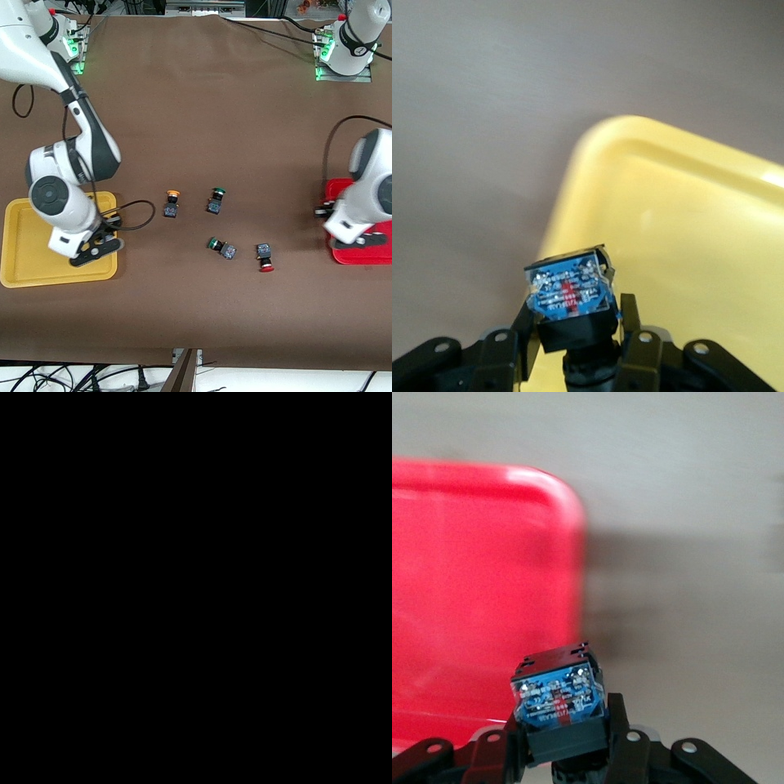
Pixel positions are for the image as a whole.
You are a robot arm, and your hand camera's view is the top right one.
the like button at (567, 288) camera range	13 centimetres
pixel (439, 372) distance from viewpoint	10 centimetres
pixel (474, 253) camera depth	25 centimetres
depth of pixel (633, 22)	22 centimetres
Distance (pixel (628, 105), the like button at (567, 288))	15 centimetres
